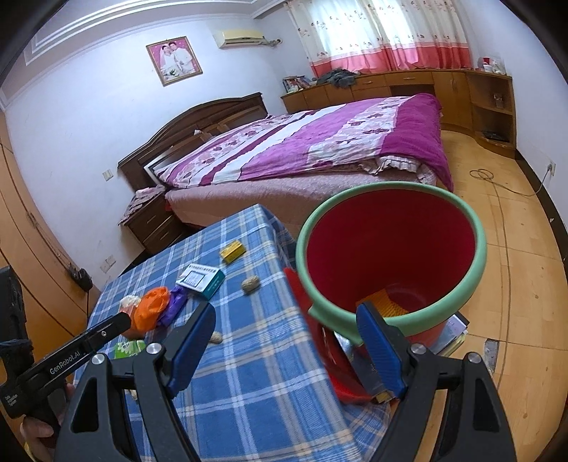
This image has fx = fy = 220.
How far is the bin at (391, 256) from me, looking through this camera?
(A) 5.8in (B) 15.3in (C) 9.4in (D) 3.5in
B
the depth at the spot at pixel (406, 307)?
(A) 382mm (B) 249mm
A
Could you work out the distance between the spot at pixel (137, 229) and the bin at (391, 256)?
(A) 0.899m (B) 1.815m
B
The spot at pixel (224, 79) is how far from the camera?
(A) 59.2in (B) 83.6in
B
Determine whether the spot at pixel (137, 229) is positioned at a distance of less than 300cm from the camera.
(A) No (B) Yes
B
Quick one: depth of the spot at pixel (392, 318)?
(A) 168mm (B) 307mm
A
